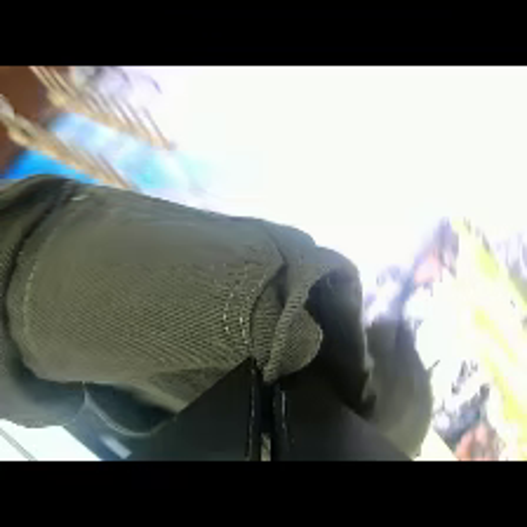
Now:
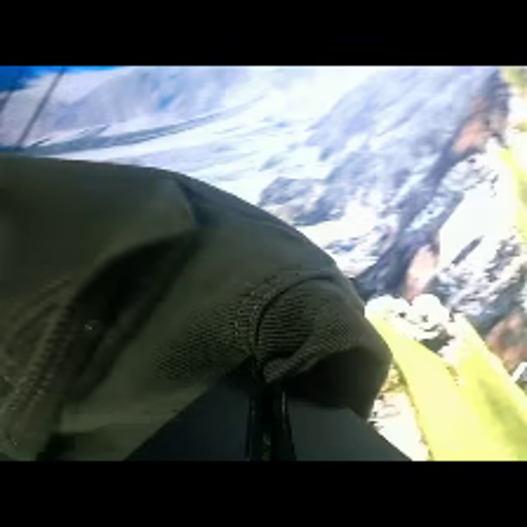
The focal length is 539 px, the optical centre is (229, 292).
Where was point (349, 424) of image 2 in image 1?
on the gripper
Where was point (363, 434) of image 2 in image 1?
on the gripper
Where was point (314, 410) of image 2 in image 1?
on the gripper
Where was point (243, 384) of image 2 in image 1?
on the gripper
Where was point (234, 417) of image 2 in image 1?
on the gripper
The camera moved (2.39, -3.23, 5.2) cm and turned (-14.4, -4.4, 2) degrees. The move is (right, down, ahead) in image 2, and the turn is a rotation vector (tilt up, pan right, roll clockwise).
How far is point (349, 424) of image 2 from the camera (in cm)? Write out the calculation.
In image 1: it moves with the camera, so can't triangulate
Estimated depth ≈ 11.4 cm
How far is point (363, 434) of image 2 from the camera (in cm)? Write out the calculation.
In image 1: it moves with the camera, so can't triangulate
Estimated depth ≈ 10.9 cm
